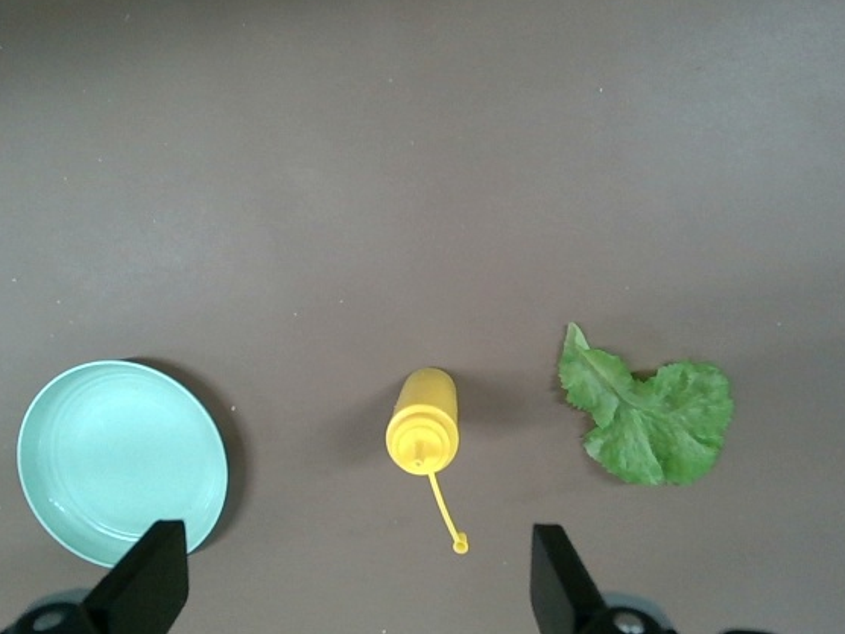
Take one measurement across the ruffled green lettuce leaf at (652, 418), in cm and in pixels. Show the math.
Real size ≈ 14.4 cm
Opposite edges: (564, 392), (724, 440)
Size in the image = √((724 − 564)² + (440 − 392)²) = 167 px
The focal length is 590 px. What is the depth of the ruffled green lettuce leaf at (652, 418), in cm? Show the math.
Depth = focal length × real size ÷ size in the image = 590 × 14.4 ÷ 167 = 50.9 cm
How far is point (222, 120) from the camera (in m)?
0.507
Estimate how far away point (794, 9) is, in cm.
45.8
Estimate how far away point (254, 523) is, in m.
0.554
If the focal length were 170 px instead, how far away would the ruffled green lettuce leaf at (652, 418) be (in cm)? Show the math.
Depth = focal length × real size ÷ size in the image = 170 × 14.4 ÷ 167 = 14.7 cm
